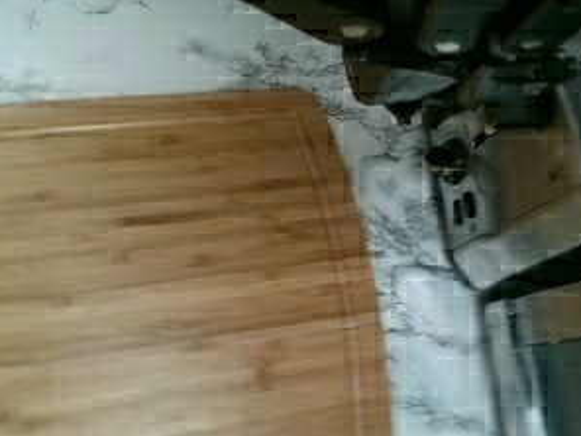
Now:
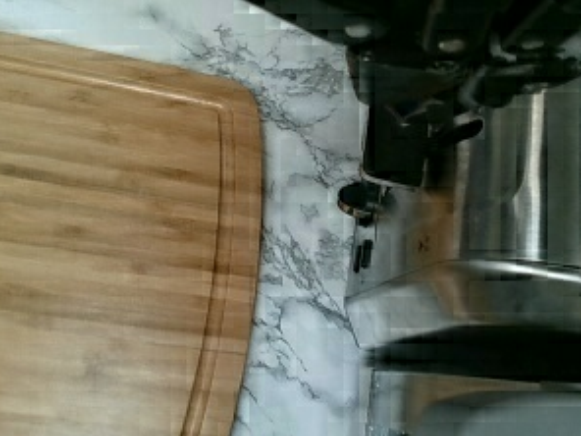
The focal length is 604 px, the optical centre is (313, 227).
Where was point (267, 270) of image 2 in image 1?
[370, 247]
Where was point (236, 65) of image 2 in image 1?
[284, 75]
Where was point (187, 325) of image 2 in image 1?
[325, 312]
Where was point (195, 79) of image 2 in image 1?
[259, 97]
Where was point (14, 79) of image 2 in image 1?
[105, 139]
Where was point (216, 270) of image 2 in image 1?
[333, 258]
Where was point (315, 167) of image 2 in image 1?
[380, 146]
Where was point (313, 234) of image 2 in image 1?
[397, 205]
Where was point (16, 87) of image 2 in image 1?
[109, 145]
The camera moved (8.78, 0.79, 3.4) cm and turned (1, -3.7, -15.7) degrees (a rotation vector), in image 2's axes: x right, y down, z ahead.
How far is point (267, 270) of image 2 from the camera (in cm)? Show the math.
Same point in image 1: (370, 247)
Lens distortion: small
With the camera's turn undone = (370, 247) rotated by (-1, 3.7, 15.7) degrees = (400, 278)
Parallax in x = 400 - 267 = 133 px
Pixels from centre = 400 - 313 = 87 px
Depth = (focal length * move right - pixels from centre * move ahead) / parallax = (604 * 8.78 - 87 * 3.4) / 133 = (5303.12 - 295.8) / 133 = 5007.32 / 133 = 37.6 cm
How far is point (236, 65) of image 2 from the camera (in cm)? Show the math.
Same point in image 1: (284, 75)
Lens distortion: small
With the camera's turn undone = (284, 75) rotated by (-1, 3.7, 15.7) degrees = (363, 89)
Parallax in x = 363 - 236 = 127 px
Pixels from centre = 363 - 313 = 50 px
Depth = (focal length * move right - pixels from centre * move ahead) / parallax = (604 * 8.78 - 50 * 3.4) / 127 = (5303.12 - 170) / 127 = 5133.12 / 127 = 40.4 cm
